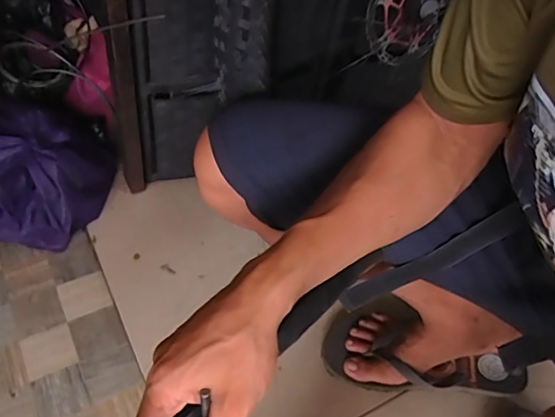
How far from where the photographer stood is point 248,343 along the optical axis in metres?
0.323

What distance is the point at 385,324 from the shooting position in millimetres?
736

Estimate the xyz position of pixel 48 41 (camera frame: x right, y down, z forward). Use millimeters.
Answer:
(-432, -313, 902)

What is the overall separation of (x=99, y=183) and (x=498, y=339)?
624 mm

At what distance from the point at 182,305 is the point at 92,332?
5.36 inches

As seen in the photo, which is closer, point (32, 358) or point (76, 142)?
point (32, 358)

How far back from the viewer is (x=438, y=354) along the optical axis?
2.173ft

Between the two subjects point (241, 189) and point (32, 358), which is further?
point (32, 358)

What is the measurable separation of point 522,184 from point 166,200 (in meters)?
0.648

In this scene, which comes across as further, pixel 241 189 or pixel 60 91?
pixel 60 91

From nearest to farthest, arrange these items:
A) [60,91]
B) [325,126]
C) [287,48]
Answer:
[325,126]
[287,48]
[60,91]

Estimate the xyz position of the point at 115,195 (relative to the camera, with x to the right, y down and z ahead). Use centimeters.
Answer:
(-29.1, -2.3, 87.0)

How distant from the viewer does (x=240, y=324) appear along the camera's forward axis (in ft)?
1.065

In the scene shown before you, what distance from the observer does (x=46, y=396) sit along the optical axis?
0.635m

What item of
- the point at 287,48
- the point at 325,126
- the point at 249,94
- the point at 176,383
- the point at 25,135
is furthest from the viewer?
the point at 287,48

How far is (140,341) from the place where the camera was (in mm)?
697

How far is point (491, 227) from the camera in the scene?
48.0cm

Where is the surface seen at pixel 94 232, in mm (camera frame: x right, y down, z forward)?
(-308, 41, 815)

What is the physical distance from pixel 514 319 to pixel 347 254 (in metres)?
0.217

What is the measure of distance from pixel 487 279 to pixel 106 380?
1.614ft

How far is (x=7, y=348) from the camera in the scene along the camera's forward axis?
66.9 centimetres

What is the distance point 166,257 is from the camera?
0.786m

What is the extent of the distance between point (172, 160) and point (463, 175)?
543mm
